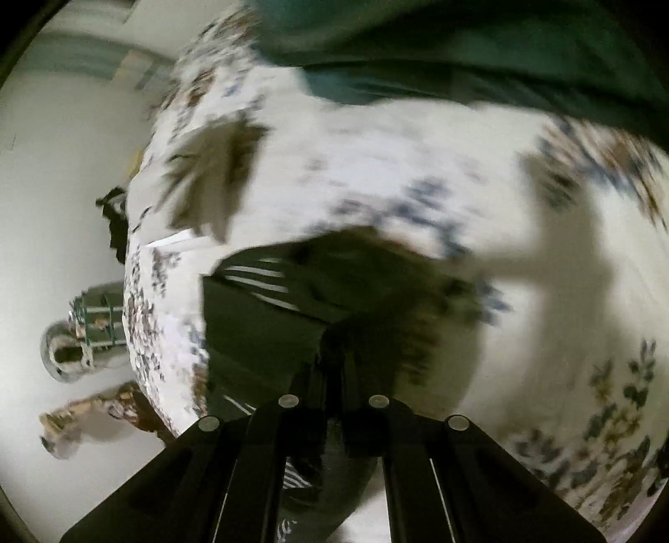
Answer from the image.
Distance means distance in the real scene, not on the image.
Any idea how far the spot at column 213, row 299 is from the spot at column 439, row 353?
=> 35.0 centimetres
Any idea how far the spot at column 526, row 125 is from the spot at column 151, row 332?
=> 92.9 centimetres
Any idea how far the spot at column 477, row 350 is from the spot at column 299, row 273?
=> 23.2 centimetres
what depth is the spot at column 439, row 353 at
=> 25.3 centimetres
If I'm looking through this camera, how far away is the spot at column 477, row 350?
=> 23.3 centimetres
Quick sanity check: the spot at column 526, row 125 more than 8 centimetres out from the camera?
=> Yes
